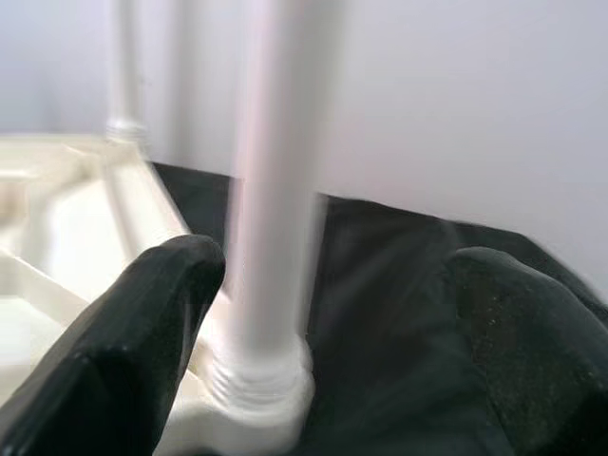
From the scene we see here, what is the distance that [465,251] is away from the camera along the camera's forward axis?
9.3 cm

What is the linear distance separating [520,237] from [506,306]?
21.69 inches

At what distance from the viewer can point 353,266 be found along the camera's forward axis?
37.5cm

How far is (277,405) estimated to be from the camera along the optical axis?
0.19 metres

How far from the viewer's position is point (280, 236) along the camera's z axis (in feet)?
0.54

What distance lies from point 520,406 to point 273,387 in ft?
0.44

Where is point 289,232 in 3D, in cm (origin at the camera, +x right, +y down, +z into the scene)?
(-0.6, 0.4, 16.4)

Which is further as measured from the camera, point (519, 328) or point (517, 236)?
point (517, 236)

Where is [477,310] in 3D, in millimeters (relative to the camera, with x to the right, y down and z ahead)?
(38, 19, 84)

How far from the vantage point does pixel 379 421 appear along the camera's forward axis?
21.7 centimetres

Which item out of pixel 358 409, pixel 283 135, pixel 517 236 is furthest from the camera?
pixel 517 236

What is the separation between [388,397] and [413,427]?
0.02 m

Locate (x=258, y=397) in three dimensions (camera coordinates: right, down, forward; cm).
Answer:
(-2.1, 8.3, 18.2)

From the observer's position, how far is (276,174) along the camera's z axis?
15.4cm

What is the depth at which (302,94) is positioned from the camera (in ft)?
0.47

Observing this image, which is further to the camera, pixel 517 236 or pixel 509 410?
pixel 517 236

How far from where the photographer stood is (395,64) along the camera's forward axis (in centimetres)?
51.9

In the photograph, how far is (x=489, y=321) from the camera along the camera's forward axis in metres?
0.08

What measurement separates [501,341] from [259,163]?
109 mm

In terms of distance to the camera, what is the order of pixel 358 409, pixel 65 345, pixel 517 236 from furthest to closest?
1. pixel 517 236
2. pixel 358 409
3. pixel 65 345

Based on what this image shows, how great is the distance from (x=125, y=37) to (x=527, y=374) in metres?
0.62

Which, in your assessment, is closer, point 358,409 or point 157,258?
point 157,258
